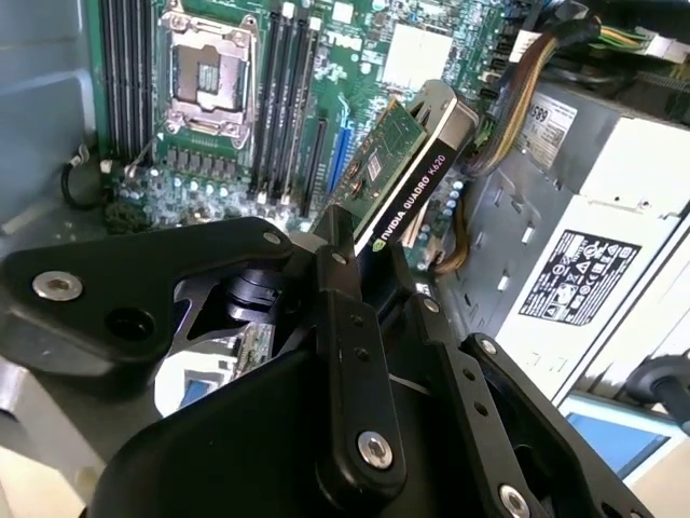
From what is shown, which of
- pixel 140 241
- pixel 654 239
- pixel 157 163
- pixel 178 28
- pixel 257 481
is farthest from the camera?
pixel 157 163

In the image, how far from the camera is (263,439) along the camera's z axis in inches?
2.61

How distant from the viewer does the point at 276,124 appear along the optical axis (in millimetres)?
354

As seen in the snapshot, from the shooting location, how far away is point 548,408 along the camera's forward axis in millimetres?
96

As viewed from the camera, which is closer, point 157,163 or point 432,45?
point 432,45

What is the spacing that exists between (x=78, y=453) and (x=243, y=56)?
0.327 m

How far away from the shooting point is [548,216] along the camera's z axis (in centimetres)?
25.8

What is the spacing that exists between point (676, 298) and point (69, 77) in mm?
634

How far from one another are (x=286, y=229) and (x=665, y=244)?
0.962 ft

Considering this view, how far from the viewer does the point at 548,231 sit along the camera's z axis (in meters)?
0.255

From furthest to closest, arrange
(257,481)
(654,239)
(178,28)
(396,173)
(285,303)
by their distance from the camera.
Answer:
(178,28)
(654,239)
(396,173)
(285,303)
(257,481)

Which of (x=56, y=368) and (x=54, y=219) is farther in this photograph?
(x=54, y=219)

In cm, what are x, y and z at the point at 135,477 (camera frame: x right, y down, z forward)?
(-2.7, 2.8, 5.4)

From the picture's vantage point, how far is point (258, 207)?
15.55 inches

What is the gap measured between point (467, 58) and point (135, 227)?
33.2 centimetres

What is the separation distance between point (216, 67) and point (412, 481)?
0.342 m

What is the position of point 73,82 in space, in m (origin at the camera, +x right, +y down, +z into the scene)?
(-0.206, -0.134, 0.321)

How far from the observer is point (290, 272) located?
0.112m

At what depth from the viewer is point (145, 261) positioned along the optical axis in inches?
3.25

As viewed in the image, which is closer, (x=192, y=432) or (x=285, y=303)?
(x=192, y=432)

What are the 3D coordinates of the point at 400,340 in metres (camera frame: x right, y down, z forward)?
(0.015, 0.022, 0.114)

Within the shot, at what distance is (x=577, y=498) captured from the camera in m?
0.077

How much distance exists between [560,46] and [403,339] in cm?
24.8
